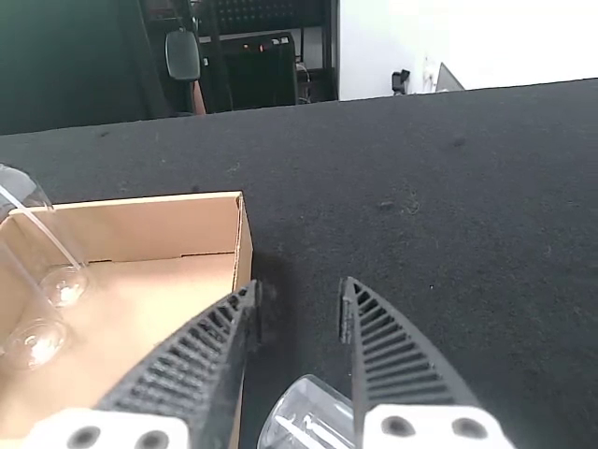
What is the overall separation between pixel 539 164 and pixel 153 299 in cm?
30.7

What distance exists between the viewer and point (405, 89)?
1591 mm

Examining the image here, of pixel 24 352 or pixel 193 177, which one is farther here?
pixel 193 177

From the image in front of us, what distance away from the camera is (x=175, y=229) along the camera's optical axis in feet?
0.918

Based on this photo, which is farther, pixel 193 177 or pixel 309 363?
pixel 193 177

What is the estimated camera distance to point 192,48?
101.4 centimetres

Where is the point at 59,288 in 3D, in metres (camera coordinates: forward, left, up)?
(0.270, 0.148, -0.044)

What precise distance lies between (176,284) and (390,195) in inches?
6.70

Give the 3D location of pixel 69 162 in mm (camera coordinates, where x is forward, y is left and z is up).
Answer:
(406, 213, 55)

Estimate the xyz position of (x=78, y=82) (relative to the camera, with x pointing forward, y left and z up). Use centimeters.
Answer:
(67.9, 34.3, 21.8)

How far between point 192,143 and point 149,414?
35.6 cm

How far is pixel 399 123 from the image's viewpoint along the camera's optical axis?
0.402m

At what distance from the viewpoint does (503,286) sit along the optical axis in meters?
0.255

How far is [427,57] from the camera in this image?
1370mm

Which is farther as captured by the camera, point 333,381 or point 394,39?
point 394,39

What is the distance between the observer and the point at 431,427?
0.257 ft

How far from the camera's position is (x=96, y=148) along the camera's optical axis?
1.381 feet

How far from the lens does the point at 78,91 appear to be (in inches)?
26.98

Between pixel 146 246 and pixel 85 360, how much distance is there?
79 mm

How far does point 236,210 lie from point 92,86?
0.555m

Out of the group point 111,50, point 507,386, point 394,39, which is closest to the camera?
point 507,386

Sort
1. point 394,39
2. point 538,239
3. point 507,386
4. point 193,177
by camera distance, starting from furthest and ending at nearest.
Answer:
point 394,39 > point 193,177 > point 538,239 > point 507,386

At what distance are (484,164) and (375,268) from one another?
0.474 feet
